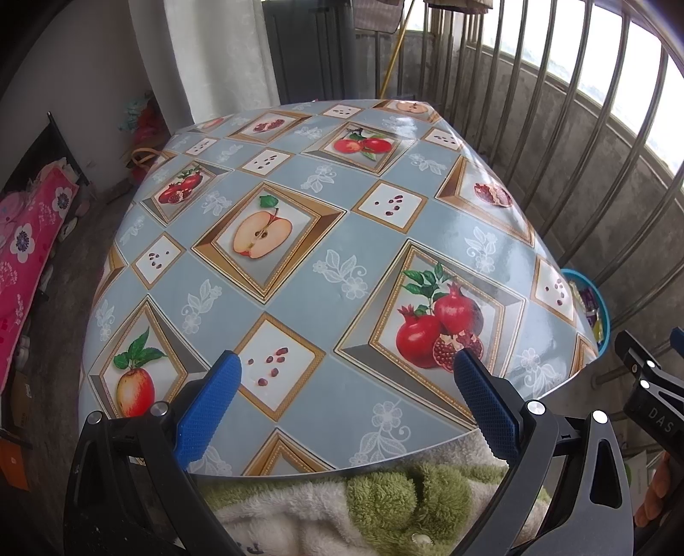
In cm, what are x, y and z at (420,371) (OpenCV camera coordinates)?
(5.4, 6.7, 18.7)

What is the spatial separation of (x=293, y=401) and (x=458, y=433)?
0.126 meters

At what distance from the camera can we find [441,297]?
22.1 centimetres

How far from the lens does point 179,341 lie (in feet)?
0.680

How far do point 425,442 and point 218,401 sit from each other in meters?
0.147

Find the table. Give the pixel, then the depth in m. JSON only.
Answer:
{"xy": [299, 299], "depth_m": 0.227}

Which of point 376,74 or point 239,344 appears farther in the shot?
point 376,74

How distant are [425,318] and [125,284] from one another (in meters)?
0.344

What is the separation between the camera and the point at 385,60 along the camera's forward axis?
1.177m

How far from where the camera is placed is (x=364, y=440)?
0.532 ft

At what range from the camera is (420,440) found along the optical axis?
0.523 ft

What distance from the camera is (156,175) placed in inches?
14.77

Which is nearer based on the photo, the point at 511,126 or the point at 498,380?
the point at 498,380

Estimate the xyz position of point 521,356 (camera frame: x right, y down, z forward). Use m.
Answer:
(0.148, 0.064, 0.184)

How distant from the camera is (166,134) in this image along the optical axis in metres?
0.862

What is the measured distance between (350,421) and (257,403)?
0.236 feet

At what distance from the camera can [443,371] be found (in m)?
0.186

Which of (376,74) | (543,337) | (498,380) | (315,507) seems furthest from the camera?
(376,74)
